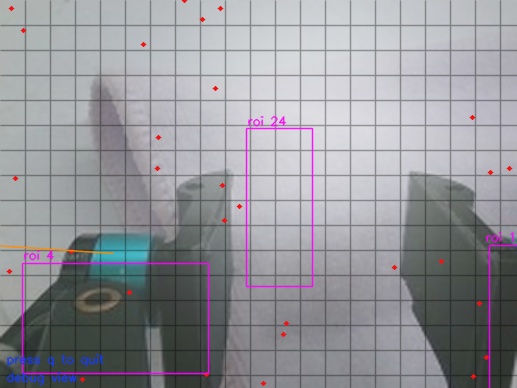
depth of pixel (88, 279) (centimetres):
8
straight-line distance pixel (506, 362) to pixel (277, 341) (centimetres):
4
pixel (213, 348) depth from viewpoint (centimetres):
8
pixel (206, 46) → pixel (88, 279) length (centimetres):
13
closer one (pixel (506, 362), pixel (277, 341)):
pixel (506, 362)
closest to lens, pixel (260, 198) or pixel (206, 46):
pixel (260, 198)
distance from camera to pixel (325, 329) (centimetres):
10
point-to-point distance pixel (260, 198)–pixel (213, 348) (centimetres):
4
